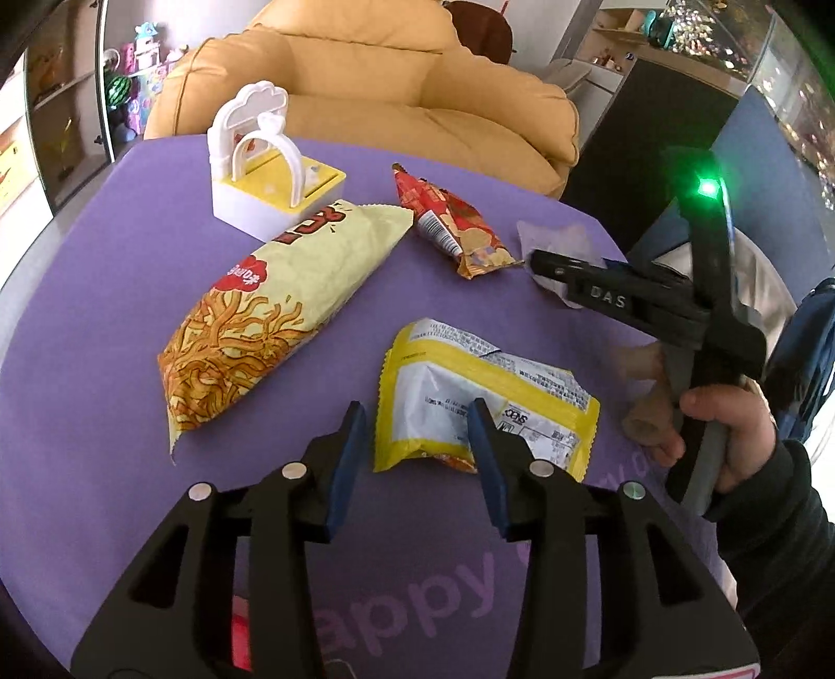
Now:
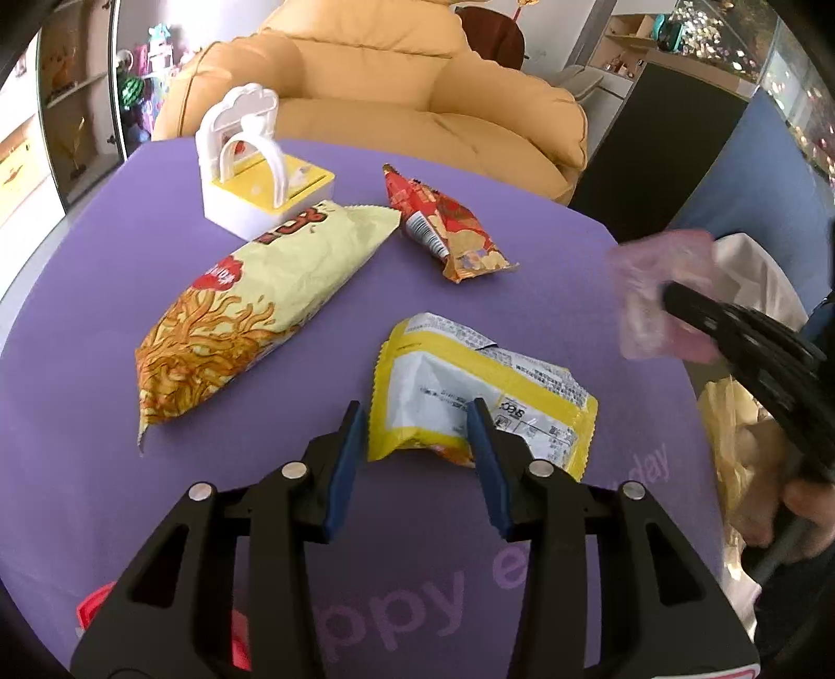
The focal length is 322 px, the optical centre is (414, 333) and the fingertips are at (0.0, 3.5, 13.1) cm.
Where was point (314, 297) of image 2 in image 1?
[339, 296]
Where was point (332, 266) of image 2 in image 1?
[354, 265]
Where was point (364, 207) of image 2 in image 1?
[377, 206]
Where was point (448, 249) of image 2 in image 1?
[461, 247]
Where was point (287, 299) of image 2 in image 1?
[314, 298]
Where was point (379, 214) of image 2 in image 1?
[393, 213]
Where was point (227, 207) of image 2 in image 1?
[240, 206]
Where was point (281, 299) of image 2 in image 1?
[308, 299]
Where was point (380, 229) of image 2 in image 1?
[396, 228]
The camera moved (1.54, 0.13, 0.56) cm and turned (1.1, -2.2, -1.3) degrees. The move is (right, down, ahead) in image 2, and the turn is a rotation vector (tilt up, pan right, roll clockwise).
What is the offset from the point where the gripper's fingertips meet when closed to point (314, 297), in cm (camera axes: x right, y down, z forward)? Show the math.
In image 1: (339, 296)
Lens distortion: small
With the camera's turn undone = (339, 296) rotated by (-1.1, 2.2, 1.3) degrees = (353, 301)
Disparity in x = 353 - 314 = 39 px
Pixels from centre = 353 - 414 = -61 px
Depth = (focal length × move right - pixels from centre × move ahead) / disparity = (322 × 1.54 - (-61) × 0.56) / 39 = (495.88 - (-34.16)) / 39 = 530.04 / 39 = 13.6 cm
Right of the camera ≈ -4.4 cm
Down from the camera ≈ -1.6 cm
From the fingertips = (right, down, depth) - fingertips = (-4.4, -1.6, 13.6) - (0.0, 3.5, 13.1) = (-4.4, -5.1, 0.5) cm
Between the fingers? no
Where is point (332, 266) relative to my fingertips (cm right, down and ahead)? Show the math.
In image 1: (354, 265)
Lens distortion: small
With the camera's turn undone = (354, 265) rotated by (-1.1, 2.2, 1.3) degrees = (368, 271)
Disparity in x = 368 - 332 = 36 px
Pixels from centre = 368 - 414 = -46 px
Depth = (focal length × move right - pixels from centre × move ahead) / disparity = (322 × 1.54 - (-46) × 0.56) / 36 = (495.88 - (-25.76)) / 36 = 521.64 / 36 = 14.5 cm
Right of the camera ≈ -3.8 cm
Down from the camera ≈ -3.2 cm
From the fingertips = (right, down, depth) - fingertips = (-3.8, -3.2, 14.5) - (0.0, 3.5, 13.1) = (-3.8, -6.7, 1.4) cm
Between the fingers? no
